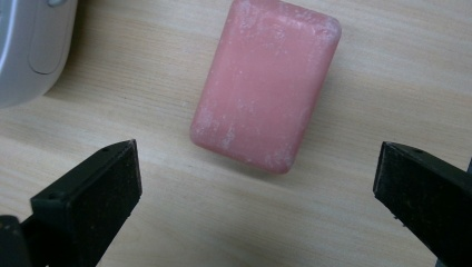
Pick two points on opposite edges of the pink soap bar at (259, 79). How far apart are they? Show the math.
Real size ≈ 5.0 cm
Endpoints: (212, 63), (315, 99)
Size in the image = √((315 − 212)² + (99 − 63)²) = 109 px
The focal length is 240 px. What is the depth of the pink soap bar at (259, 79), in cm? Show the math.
Depth = focal length × real size ÷ size in the image = 240 × 5.0 ÷ 109 = 11.0 cm
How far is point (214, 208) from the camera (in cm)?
14.8
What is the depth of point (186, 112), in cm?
14.7
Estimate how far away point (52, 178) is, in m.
0.160
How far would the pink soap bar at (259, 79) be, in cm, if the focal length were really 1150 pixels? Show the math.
Depth = focal length × real size ÷ size in the image = 1150 × 5.0 ÷ 109 = 52.8 cm
